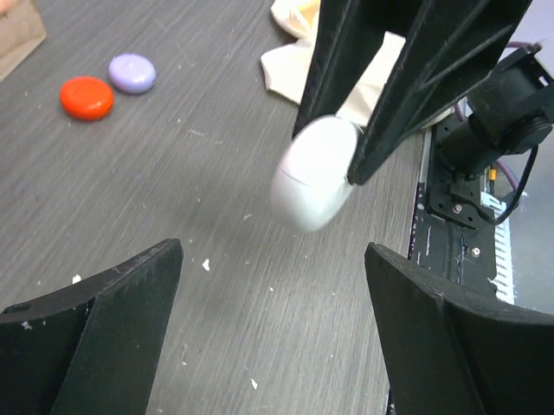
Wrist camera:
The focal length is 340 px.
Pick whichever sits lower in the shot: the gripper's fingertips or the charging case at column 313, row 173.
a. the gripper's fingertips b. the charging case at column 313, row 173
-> a
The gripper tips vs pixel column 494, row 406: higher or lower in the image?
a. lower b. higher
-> b
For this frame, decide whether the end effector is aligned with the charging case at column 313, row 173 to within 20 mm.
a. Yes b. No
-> b
